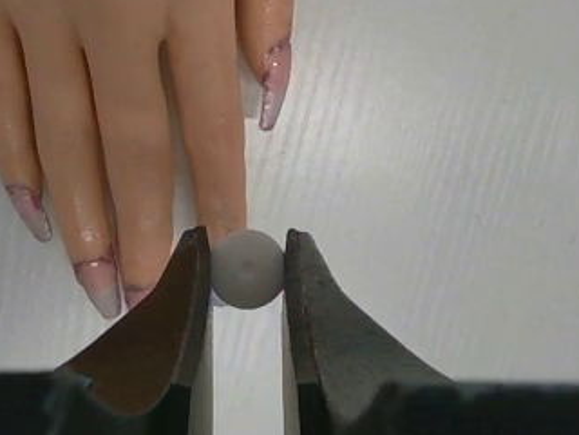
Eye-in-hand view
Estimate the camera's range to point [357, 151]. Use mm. Approximately 219 millimeters
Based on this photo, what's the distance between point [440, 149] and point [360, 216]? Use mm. Approximately 33 millimeters
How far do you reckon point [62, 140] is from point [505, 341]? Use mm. Approximately 168 millimeters
